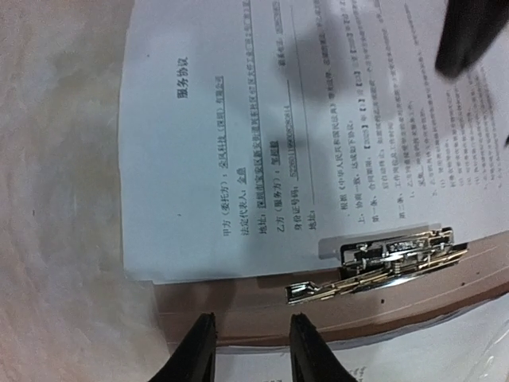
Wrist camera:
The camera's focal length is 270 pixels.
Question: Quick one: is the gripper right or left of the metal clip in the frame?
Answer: Left

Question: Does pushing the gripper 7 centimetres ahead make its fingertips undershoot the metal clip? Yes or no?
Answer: No

